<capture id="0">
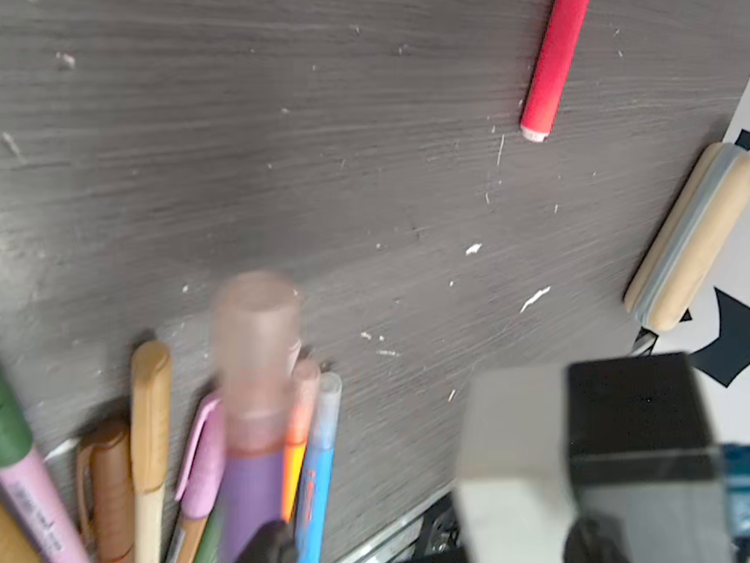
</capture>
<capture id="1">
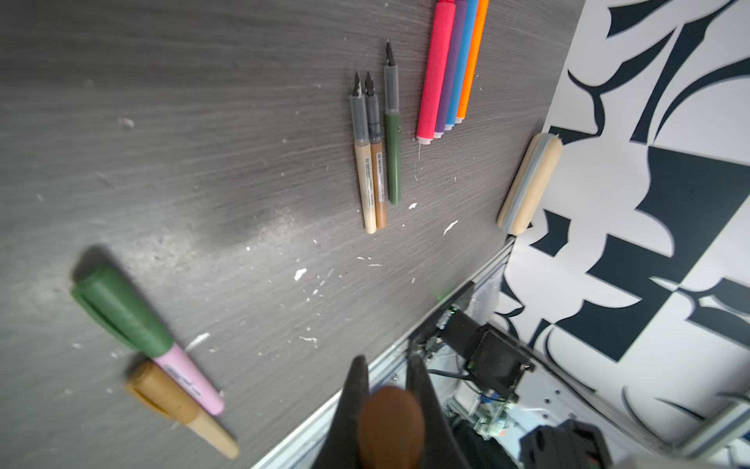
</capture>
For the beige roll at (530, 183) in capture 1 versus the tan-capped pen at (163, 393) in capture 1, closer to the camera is the tan-capped pen.
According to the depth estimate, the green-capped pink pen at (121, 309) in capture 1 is 12 centimetres from the camera.
